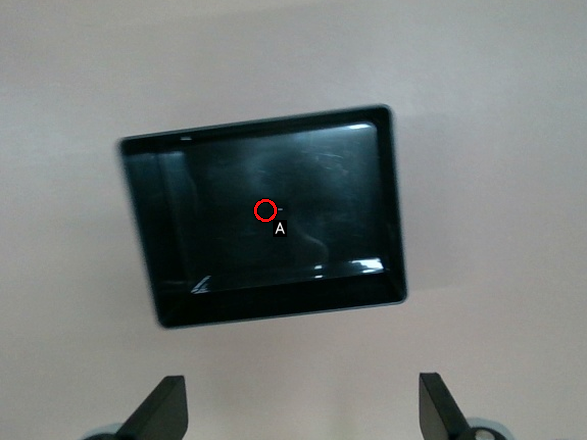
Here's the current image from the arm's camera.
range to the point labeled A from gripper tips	423 millimeters
